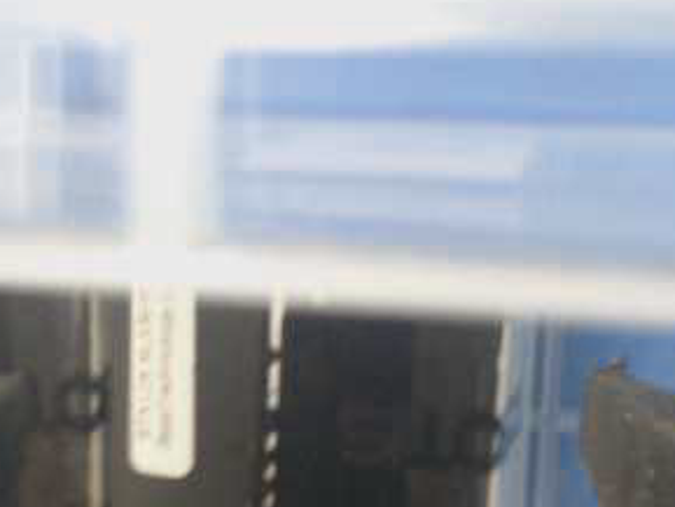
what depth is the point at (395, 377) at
It's about 0.179m away.

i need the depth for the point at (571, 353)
The depth is 0.230m.

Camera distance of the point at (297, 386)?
It's about 0.181m away.

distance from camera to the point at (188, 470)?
0.185m or so.

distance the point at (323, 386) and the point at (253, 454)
~0.012m

